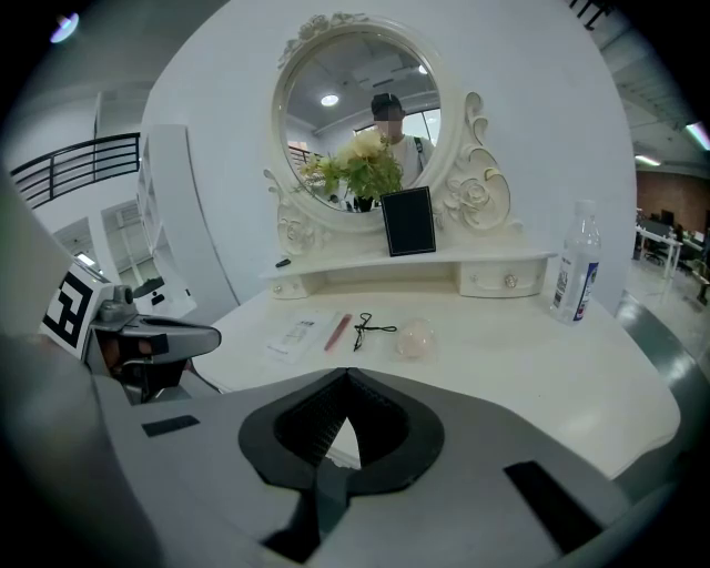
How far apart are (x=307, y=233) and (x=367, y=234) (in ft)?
0.646

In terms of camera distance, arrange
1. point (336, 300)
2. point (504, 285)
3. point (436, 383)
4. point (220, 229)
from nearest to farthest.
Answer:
point (436, 383) → point (504, 285) → point (336, 300) → point (220, 229)

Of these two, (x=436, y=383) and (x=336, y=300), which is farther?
(x=336, y=300)

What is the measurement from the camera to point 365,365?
211mm

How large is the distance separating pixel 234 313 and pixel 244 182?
525 millimetres

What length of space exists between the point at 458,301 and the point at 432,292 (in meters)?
0.064

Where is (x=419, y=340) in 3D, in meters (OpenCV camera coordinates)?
(0.094, 0.078, 0.224)

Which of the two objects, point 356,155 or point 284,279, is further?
point 284,279

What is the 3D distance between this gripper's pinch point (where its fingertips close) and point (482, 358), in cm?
17.7

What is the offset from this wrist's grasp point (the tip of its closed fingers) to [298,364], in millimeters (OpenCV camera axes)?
(-77, 69, 132)

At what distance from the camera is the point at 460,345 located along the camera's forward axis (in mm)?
195

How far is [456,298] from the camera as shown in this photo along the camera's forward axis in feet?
0.960

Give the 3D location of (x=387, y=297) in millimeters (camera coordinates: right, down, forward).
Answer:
(75, 28, 366)

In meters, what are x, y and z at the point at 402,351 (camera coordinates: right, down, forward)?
(0.067, 0.091, 0.218)

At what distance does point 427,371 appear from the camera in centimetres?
17.8

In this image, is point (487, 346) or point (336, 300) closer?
point (487, 346)

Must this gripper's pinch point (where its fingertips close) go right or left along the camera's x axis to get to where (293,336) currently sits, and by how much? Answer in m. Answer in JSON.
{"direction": "left", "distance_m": 0.111}

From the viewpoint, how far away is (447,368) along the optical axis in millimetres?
171

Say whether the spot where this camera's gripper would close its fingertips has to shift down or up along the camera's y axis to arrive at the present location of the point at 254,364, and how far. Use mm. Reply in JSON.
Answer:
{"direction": "down", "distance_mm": 86}

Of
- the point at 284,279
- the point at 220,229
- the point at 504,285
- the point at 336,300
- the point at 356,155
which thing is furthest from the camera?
the point at 220,229

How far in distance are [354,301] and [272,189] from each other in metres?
0.445

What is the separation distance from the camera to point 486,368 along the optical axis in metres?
0.152

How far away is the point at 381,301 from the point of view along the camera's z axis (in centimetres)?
35.9

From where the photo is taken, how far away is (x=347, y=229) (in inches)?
17.12

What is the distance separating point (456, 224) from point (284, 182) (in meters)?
0.483

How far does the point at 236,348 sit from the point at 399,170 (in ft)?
1.687

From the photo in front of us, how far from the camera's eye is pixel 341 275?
20.26 inches
